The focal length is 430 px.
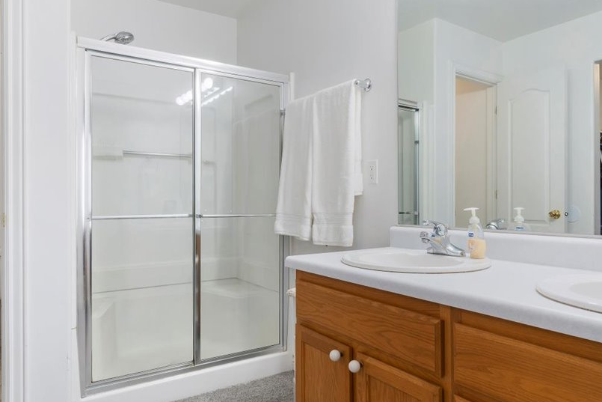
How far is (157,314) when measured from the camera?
95.9 inches

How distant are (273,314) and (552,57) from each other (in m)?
2.04

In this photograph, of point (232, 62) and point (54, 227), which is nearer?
point (54, 227)

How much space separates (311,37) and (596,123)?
1.64 meters

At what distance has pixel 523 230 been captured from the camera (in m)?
1.46

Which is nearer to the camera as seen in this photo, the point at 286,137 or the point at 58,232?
the point at 58,232

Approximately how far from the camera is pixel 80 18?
9.36 feet

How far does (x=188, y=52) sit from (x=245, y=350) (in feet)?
7.07

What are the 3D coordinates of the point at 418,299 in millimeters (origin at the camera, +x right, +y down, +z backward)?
(294, 244, -1058)

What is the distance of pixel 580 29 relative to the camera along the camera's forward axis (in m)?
1.32

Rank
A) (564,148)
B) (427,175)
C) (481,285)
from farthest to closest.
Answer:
(427,175)
(564,148)
(481,285)

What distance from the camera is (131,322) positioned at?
2.37m

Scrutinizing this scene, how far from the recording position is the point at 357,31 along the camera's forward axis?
215cm

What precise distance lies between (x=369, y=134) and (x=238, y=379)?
1530mm

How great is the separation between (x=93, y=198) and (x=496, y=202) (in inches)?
72.9

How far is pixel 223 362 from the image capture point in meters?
2.46

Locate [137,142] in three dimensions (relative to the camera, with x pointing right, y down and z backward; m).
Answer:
(-0.87, -0.31, -2.32)

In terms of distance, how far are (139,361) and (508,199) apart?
198cm

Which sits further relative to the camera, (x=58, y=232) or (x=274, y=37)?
(x=274, y=37)

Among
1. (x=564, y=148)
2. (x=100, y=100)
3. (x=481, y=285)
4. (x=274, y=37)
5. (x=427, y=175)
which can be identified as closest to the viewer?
(x=481, y=285)

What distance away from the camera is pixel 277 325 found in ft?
8.82

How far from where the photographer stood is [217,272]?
256cm

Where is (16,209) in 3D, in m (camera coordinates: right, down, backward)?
(-1.14, 0.03, -1.77)
